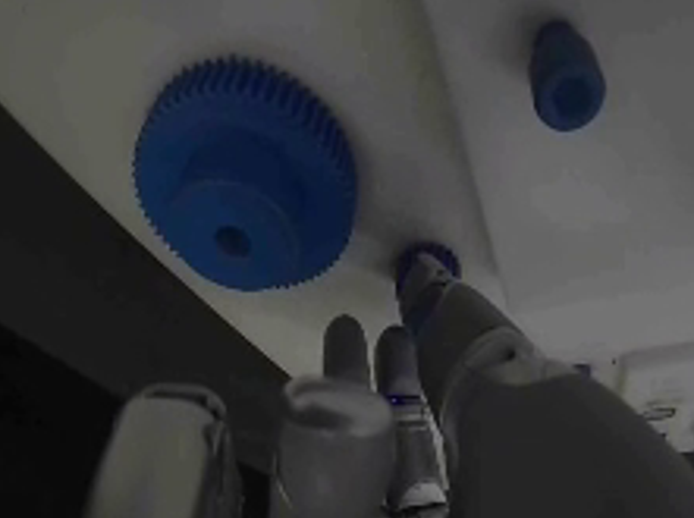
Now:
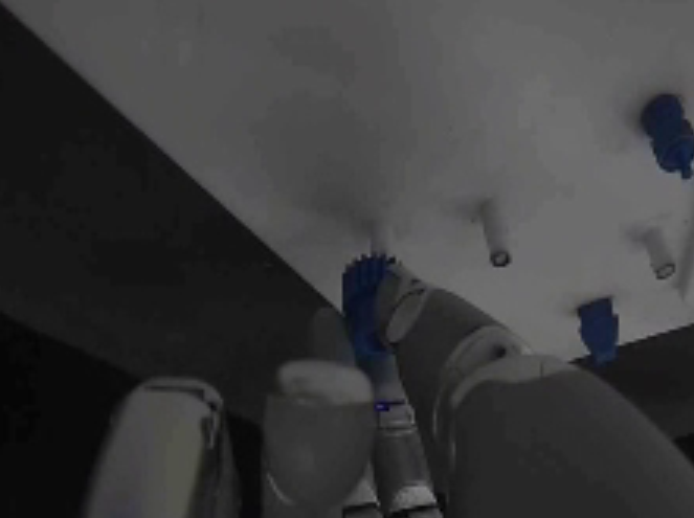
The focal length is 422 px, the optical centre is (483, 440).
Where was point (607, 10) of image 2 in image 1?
[536, 334]
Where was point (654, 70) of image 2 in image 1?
[570, 354]
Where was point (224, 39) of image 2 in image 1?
[321, 332]
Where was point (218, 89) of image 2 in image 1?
[313, 349]
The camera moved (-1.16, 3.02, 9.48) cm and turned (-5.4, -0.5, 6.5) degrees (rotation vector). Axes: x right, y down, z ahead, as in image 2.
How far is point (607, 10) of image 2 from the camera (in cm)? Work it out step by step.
Same point in image 1: (536, 334)
Lens distortion: too large to triangulate
Depth by eye ≈ 8.3 cm
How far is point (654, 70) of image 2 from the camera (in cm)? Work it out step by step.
Same point in image 1: (570, 354)
Lens distortion: too large to triangulate
Depth by eye ≈ 9.9 cm
